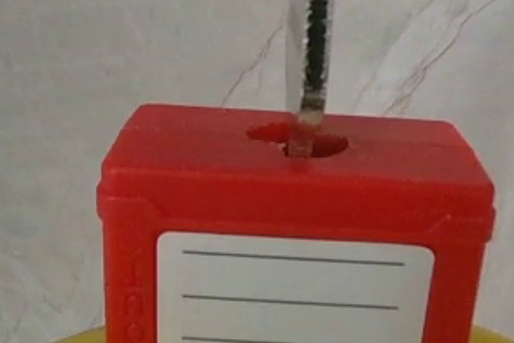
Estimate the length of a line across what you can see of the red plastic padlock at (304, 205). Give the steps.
Real size ≈ 3.8 cm
Opposite edges: (98, 205), (492, 205)
Size in pixels = 492 - 98 = 394 px
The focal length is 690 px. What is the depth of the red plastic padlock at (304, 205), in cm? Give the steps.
Depth = focal length · real size / size in pixels = 690 · 3.8 / 394 = 6.7 cm
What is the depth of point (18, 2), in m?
0.15
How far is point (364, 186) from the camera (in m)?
0.06
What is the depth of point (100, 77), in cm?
15.2
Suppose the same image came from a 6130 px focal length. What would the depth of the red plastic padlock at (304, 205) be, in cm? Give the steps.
Depth = focal length · real size / size in pixels = 6130 · 3.8 / 394 = 59.1 cm
